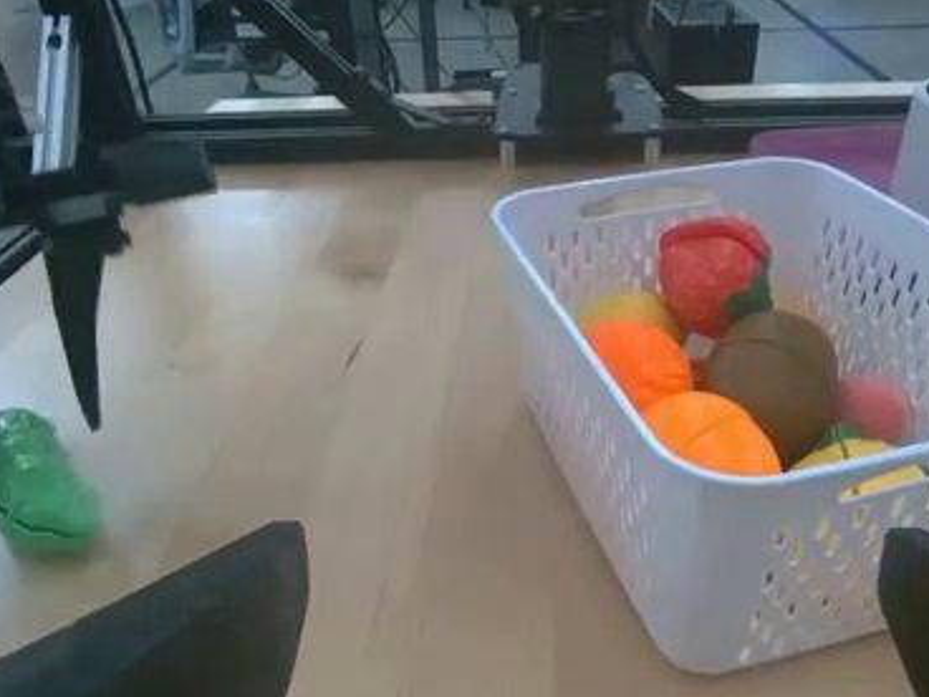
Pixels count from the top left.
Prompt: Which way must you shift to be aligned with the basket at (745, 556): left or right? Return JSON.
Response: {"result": "right"}

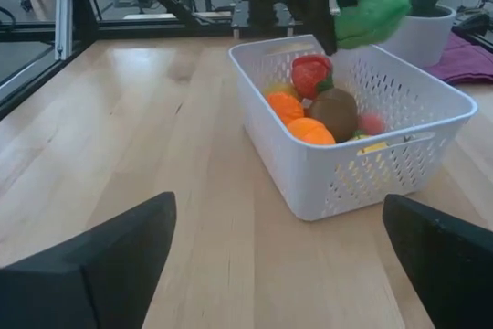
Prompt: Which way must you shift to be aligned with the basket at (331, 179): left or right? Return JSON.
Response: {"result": "right"}

